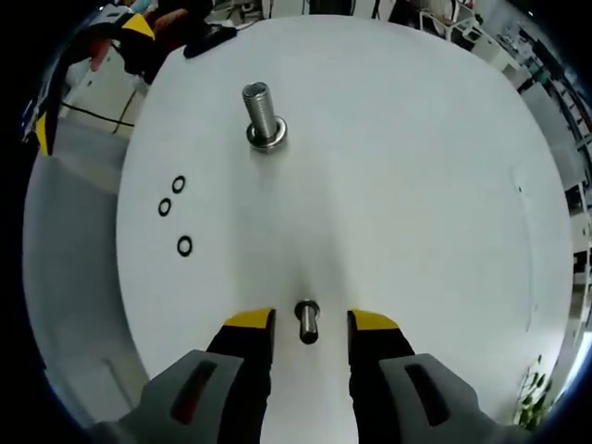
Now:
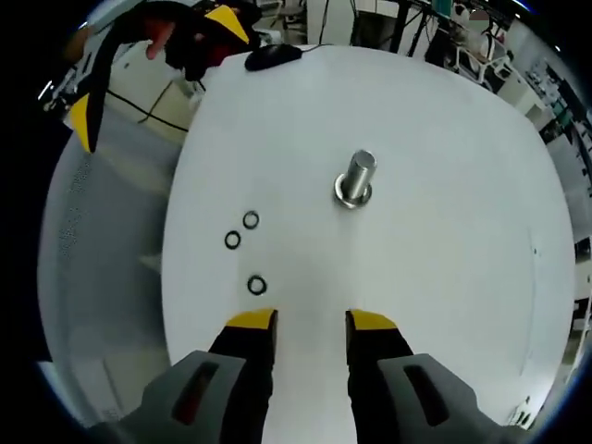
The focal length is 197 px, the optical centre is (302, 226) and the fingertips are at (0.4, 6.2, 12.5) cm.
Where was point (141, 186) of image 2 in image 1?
[104, 188]
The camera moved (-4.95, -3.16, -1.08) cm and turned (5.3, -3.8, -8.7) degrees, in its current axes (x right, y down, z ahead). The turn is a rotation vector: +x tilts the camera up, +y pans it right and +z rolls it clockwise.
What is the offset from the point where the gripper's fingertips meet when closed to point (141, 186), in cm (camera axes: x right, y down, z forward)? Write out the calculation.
In image 1: (104, 188)
Lens distortion: too large to triangulate
Depth: about 17.7 cm
Right of the camera: about -19.8 cm
Down from the camera: about -4.9 cm
Offset = (right, down, depth) - fingertips = (-19.8, -4.9, 17.7) - (0.4, 6.2, 12.5) = (-20.2, -11.1, 5.2) cm
Between the fingers? no
